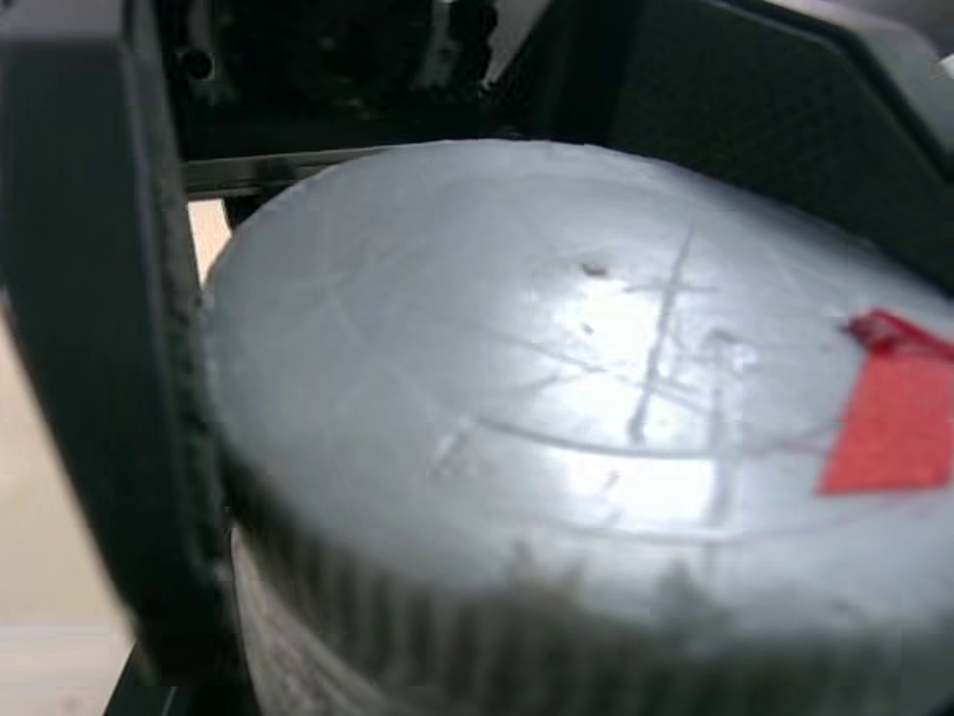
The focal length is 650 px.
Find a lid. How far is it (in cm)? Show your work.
Location: (530, 383)
Endpoints: (226, 455), (826, 455)
Size in pixels = 826 − 226 = 600 px
Actual size ≈ 5.2 cm
Depth = focal length × actual size ÷ size in pixels = 650 × 5.2 ÷ 600 = 5.6 cm
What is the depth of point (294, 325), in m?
0.062
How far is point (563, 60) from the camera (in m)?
0.091
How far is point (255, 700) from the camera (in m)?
0.067
